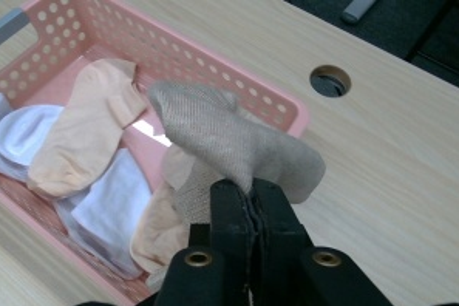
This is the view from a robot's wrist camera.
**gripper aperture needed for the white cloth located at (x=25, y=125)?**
Approx. 0.045 m

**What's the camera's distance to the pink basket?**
Approx. 0.394 m

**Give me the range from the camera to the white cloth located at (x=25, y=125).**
Approx. 0.350 m

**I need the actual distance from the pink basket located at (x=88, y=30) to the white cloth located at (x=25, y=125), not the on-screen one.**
Approx. 0.138 m

